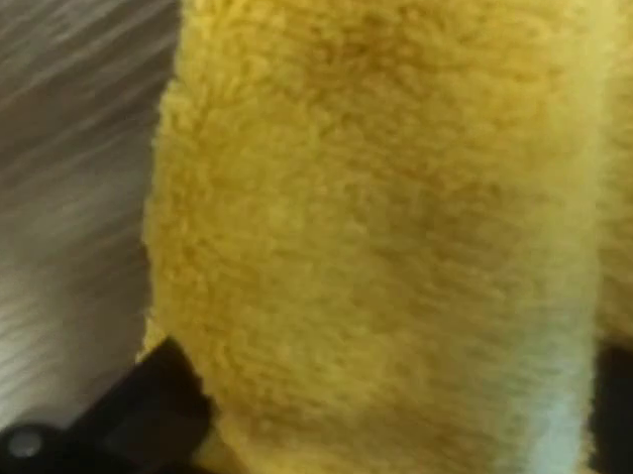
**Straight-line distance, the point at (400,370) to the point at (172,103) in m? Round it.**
0.06 m.

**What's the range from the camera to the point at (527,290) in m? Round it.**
0.13 m.

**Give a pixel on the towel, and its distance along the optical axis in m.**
(378,131), 0.12 m

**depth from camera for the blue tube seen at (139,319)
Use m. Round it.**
I can't answer that: there isn't a blue tube in the photo.

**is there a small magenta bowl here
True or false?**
False.

